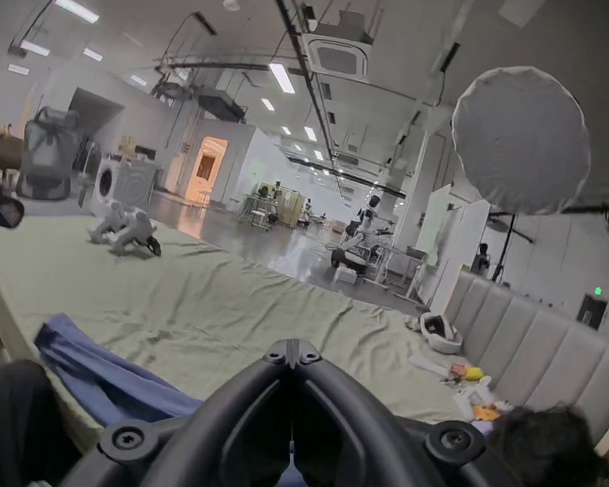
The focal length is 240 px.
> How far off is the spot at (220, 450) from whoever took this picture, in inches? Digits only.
1.7
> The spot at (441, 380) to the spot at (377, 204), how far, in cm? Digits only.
408.7
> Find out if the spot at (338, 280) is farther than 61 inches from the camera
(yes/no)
yes
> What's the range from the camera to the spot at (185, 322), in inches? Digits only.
20.7
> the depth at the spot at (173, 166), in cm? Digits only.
681.1
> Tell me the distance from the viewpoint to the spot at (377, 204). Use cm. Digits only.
440.7
